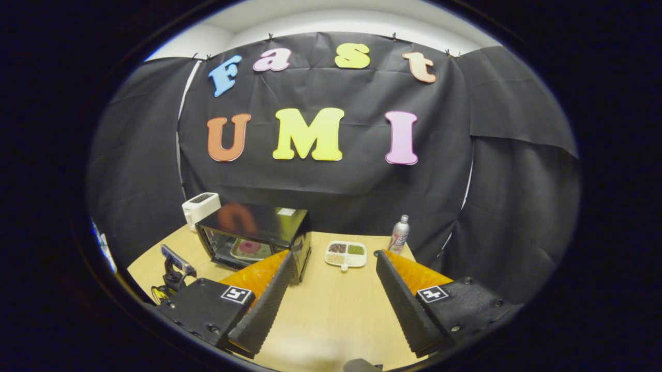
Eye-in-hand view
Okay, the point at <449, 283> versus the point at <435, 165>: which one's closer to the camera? The point at <449, 283>.
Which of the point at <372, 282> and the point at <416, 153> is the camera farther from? The point at <416, 153>.
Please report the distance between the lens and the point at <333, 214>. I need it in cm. Around 81.9 cm.
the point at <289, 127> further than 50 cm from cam Yes.
